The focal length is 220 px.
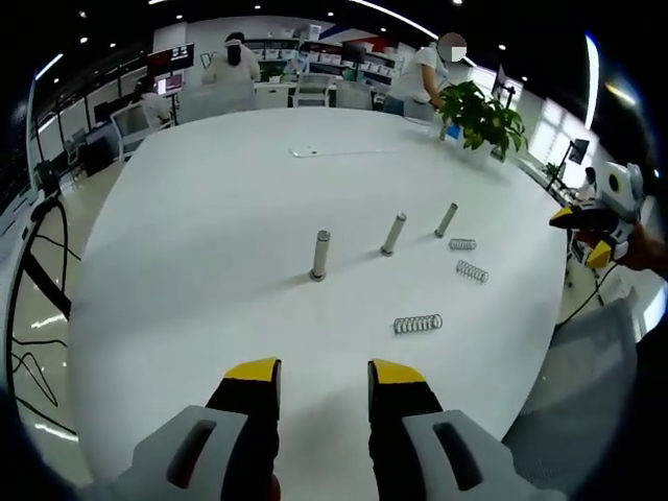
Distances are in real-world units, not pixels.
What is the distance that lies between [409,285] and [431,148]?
67.3 centimetres

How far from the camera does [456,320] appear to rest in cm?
21.4

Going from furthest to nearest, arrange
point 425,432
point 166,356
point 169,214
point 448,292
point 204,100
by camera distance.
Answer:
point 204,100
point 169,214
point 448,292
point 166,356
point 425,432

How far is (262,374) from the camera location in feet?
0.28

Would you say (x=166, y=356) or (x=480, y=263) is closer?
(x=166, y=356)

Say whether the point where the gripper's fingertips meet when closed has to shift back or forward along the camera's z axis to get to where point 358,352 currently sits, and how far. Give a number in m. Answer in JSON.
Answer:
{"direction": "forward", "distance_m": 0.068}

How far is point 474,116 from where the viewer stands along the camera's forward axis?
20.25 inches

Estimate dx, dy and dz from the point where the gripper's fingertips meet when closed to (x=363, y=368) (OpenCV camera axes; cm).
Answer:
(2.7, 3.5, 5.8)

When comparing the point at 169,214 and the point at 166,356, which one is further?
the point at 169,214

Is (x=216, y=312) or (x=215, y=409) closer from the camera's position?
(x=215, y=409)

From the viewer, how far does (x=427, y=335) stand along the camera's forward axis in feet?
0.66

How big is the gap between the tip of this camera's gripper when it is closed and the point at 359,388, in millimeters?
69

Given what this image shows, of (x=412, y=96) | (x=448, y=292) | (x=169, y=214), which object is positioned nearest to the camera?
(x=448, y=292)

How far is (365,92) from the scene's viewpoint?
1988 mm

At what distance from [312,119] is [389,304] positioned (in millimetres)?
744

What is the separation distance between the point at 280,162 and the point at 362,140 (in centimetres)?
29.9

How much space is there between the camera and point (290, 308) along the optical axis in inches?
8.02

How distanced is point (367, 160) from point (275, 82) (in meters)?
3.15

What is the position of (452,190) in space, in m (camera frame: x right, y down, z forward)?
(0.290, -0.165, 0.441)

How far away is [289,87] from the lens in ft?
6.96

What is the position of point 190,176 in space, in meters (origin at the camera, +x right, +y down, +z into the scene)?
(-0.266, -0.162, 0.345)

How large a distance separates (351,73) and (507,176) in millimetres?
3758

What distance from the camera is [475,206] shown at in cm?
41.4

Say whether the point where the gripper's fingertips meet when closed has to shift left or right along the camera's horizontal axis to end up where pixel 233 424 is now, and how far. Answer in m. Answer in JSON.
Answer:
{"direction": "left", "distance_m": 0.034}

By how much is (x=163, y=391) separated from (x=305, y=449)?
0.423ft

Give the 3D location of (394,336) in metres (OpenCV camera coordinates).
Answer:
(0.063, 0.073, 0.197)

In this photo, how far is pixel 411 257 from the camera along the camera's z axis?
0.27 meters
